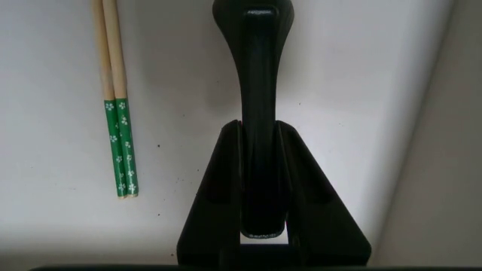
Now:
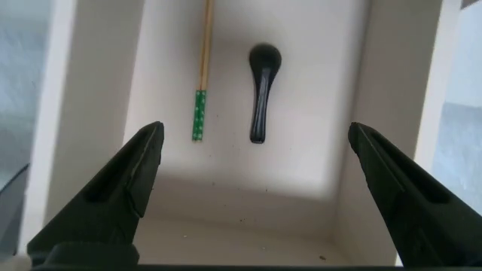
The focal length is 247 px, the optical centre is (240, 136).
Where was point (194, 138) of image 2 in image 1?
[122, 193]
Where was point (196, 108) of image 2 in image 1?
[114, 138]
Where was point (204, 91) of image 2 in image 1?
[122, 100]
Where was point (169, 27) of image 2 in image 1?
out of view
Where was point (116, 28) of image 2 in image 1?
out of view
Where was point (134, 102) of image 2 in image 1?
out of view
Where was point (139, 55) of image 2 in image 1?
out of view
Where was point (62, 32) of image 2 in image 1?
out of view
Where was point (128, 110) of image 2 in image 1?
out of view
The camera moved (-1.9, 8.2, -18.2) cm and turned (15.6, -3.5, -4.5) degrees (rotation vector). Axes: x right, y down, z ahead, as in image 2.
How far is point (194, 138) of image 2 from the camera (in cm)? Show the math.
Same point in image 1: (122, 193)
Lens distortion: small
Corrected for the turn = (122, 193) rotated by (-15.6, 3.5, 4.5) degrees = (122, 258)
Parallax in y = 258 − 138 = 120 px
Pixels from centre = 258 − 136 = 122 px
Depth = (focal length × move down − pixels from centre × move ahead) / parallax = (247 × 8.2 − 122 × (-18.2)) / 120 = (2025.4 − (-2220.4)) / 120 = 4245.8 / 120 = 35.4 cm
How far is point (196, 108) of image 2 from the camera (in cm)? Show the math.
Same point in image 1: (114, 138)
Lens distortion: small
Corrected for the turn = (114, 138) rotated by (-15.6, 3.5, 4.5) degrees = (126, 196)
Parallax in y = 196 − 108 = 88 px
Pixels from centre = 196 − 136 = 60 px
Depth = (focal length × move down − pixels from centre × move ahead) / parallax = (247 × 8.2 − 60 × (-18.2)) / 88 = (2025.4 − (-1092)) / 88 = 3117.4 / 88 = 35.4 cm
